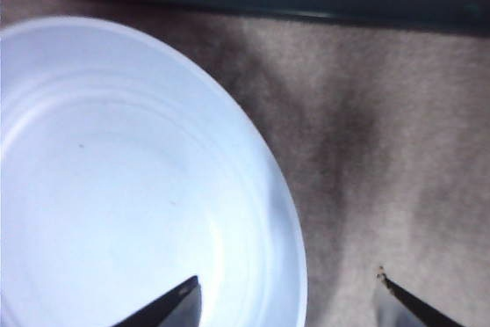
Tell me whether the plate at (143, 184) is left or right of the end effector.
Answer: left
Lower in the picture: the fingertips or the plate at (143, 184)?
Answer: The fingertips
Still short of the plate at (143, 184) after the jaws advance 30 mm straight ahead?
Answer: Yes
